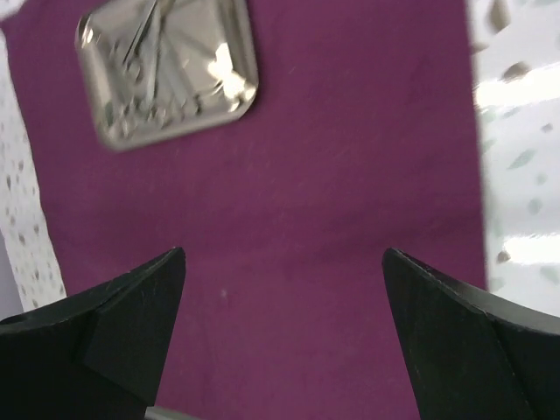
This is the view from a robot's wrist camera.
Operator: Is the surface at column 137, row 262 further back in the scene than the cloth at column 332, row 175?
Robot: yes
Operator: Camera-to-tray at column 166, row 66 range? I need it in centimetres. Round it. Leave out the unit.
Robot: 38
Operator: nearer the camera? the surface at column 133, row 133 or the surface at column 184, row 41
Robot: surface at column 184, row 41
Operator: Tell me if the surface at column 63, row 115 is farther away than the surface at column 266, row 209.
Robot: yes
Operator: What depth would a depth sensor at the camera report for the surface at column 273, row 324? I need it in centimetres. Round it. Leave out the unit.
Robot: 38
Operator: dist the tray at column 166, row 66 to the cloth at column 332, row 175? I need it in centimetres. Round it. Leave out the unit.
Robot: 22
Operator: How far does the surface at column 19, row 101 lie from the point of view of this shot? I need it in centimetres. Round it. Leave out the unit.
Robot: 53
